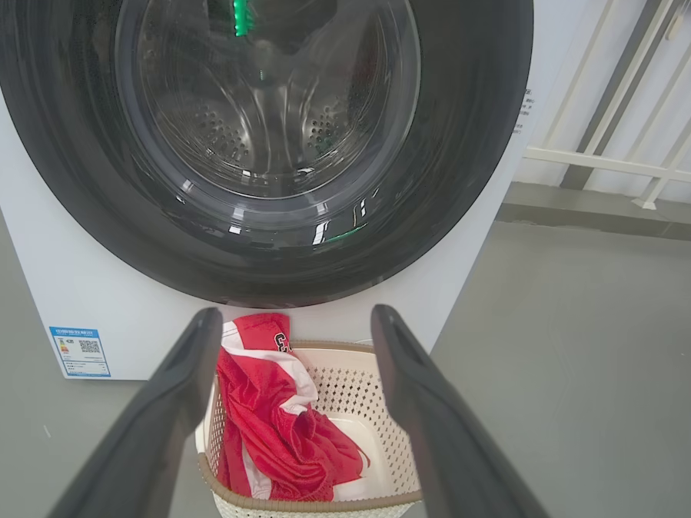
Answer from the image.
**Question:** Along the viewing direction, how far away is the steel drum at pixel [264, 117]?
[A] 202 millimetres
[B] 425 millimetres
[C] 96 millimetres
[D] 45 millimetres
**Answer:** B

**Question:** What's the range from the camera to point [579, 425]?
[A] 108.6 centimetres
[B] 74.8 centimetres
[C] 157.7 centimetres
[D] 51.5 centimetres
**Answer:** B

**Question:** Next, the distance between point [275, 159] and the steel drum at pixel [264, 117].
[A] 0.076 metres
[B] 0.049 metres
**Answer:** B

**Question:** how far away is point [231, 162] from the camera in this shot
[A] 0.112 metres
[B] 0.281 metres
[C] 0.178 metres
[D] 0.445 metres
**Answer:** D

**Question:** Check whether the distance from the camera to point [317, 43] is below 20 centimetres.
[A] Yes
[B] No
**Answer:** B

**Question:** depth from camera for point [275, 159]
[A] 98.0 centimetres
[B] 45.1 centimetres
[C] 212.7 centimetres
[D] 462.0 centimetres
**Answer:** B

